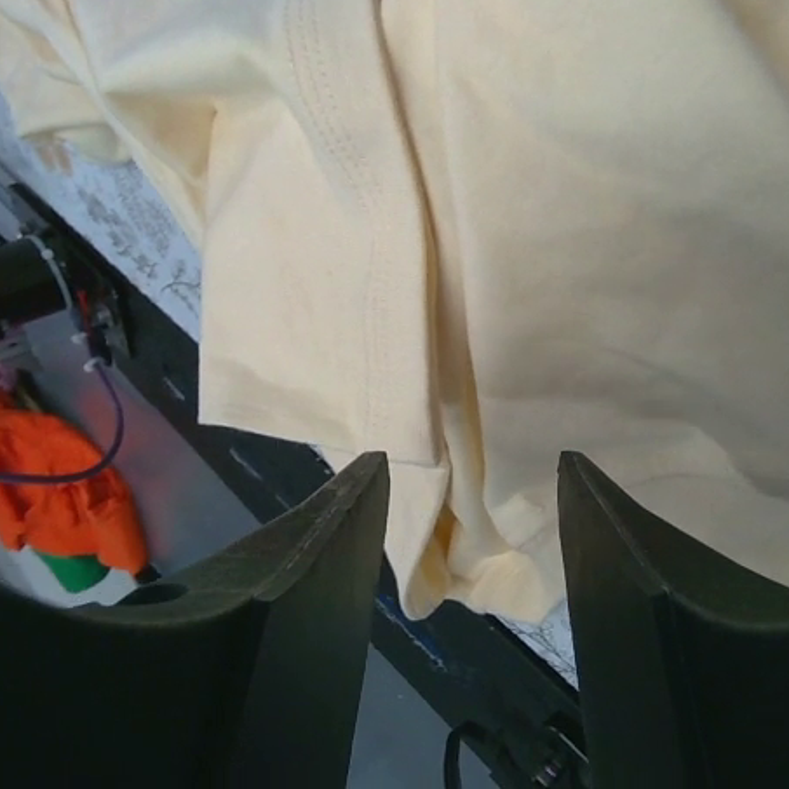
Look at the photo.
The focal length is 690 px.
how much left or right till im lined up with the cloth located at (x=645, y=213) right: 1.3 inches
What advance is still needed to bring the fingertips level with the cloth located at (x=645, y=213)? 1.0 inches
